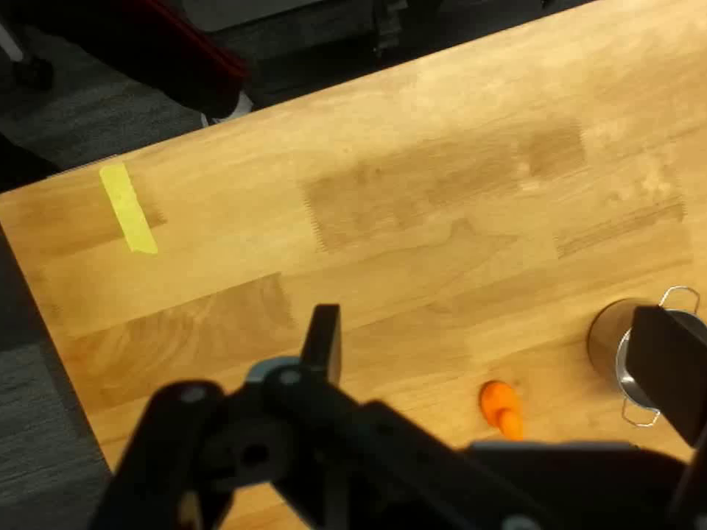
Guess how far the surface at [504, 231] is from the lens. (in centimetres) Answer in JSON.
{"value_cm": 52}
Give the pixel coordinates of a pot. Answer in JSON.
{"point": [607, 339]}
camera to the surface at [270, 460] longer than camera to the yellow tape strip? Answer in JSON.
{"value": false}
